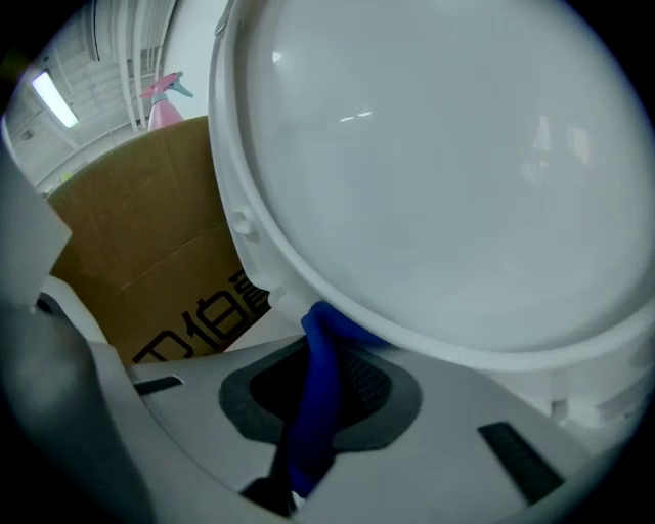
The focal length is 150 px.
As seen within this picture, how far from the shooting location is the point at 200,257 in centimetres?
15.6

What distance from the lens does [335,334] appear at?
0.332 feet

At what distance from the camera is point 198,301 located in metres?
0.159

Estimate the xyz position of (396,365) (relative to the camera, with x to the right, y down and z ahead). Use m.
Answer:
(0.033, 0.051, 0.062)

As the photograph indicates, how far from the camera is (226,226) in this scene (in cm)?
17.4

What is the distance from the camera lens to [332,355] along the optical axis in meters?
0.093

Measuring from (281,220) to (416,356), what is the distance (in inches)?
4.89

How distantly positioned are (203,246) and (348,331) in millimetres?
187

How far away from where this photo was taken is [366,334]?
0.097m

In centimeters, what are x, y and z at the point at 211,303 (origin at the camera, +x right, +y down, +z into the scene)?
(-15.7, 5.7, 17.4)

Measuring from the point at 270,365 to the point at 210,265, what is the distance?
167 millimetres

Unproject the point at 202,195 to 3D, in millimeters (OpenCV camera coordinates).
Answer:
(-143, -73, 138)

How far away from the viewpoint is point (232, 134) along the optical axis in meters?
0.090

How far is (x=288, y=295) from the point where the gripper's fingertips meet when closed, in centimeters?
8.3

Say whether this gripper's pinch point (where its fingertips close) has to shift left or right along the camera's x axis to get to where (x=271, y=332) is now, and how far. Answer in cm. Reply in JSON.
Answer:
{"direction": "left", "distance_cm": 5.7}

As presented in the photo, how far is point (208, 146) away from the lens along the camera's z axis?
122 millimetres

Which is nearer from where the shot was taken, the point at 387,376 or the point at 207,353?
the point at 387,376

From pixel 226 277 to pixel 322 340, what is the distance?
0.545 ft

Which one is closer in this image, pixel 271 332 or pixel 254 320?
pixel 271 332

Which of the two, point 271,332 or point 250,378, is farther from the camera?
point 271,332

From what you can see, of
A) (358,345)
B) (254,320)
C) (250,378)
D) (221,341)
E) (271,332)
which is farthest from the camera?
(254,320)

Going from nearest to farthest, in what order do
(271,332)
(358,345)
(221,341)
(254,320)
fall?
1. (358,345)
2. (271,332)
3. (221,341)
4. (254,320)

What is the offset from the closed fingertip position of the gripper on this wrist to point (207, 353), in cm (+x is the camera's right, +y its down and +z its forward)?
(-16.9, 8.2, 6.3)

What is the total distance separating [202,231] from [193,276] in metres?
0.056

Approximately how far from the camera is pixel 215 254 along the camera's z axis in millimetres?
171

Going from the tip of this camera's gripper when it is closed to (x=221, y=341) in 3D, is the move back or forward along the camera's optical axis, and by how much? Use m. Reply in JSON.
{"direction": "forward", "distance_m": 0.080}
